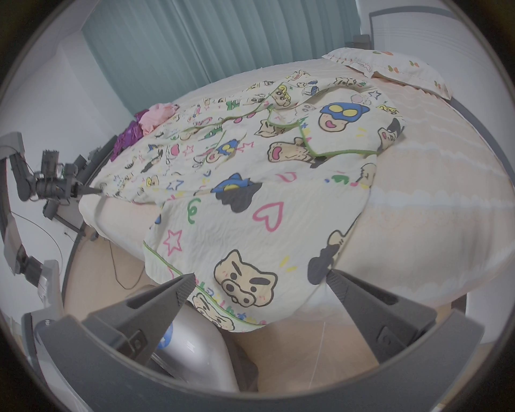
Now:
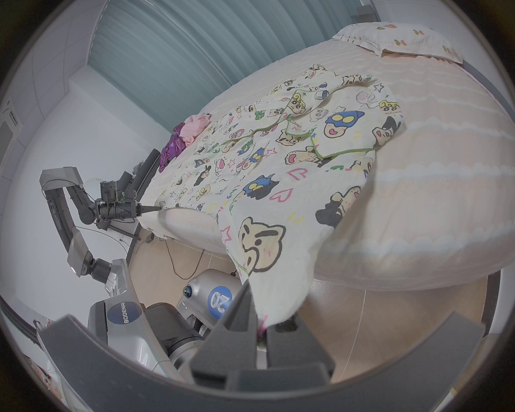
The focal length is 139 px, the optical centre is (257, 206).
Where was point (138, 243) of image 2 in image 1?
[82, 240]
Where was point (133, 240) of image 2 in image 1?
[79, 235]
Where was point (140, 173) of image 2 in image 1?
[94, 160]
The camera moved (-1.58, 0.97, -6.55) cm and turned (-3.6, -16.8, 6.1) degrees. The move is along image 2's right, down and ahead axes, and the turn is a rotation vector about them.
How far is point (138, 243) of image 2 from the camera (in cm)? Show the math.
Same point in image 1: (82, 240)
Lens distortion: too large to triangulate
Depth by eye ≈ 188.1 cm
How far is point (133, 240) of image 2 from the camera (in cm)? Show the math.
Same point in image 1: (79, 235)
Lens distortion: too large to triangulate
Depth by eye ≈ 192.3 cm
